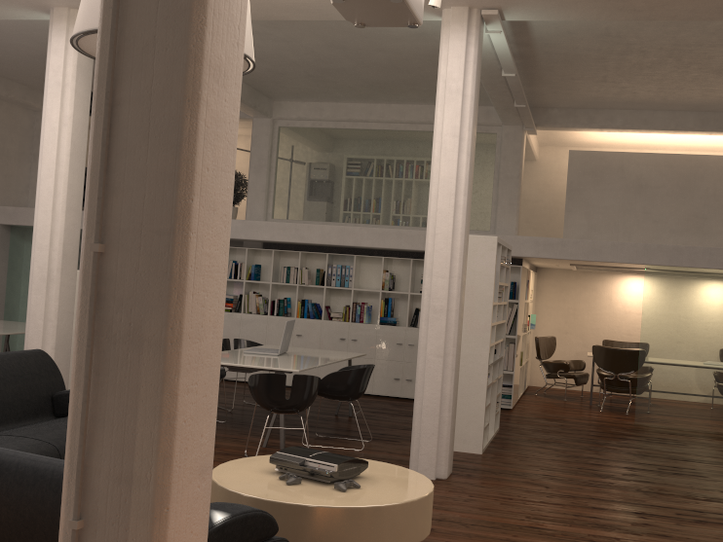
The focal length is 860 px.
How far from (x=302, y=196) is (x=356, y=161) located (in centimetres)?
123

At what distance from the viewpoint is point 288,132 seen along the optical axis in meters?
16.6

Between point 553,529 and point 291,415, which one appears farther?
point 291,415

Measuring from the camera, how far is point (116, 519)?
9.75 feet

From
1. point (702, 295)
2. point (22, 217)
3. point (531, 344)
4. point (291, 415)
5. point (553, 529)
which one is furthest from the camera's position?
point (531, 344)

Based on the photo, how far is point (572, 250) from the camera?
14098 mm

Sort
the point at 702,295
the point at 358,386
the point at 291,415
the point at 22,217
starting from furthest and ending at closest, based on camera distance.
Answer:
1. the point at 22,217
2. the point at 702,295
3. the point at 291,415
4. the point at 358,386

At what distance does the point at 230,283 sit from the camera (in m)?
16.5

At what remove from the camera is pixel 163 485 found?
116 inches

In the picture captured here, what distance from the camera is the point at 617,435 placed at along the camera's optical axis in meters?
12.8

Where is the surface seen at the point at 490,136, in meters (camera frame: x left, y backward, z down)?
(-2.34, -15.58, -2.43)

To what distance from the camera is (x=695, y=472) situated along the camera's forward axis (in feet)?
34.0

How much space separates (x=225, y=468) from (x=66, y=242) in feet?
16.7

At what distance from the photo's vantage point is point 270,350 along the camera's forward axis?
11970mm

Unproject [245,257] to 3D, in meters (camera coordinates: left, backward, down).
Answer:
(2.19, -16.41, -0.26)

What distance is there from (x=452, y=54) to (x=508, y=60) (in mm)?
1924

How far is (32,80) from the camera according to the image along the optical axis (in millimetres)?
16345

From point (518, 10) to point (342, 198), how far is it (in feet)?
25.0

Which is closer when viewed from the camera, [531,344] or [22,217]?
[22,217]

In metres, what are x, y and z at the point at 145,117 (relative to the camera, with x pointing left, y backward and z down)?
(0.74, -2.99, -0.53)

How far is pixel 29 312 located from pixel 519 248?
7706mm

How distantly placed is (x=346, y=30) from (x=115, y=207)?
900 cm

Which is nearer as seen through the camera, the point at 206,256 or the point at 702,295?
the point at 206,256
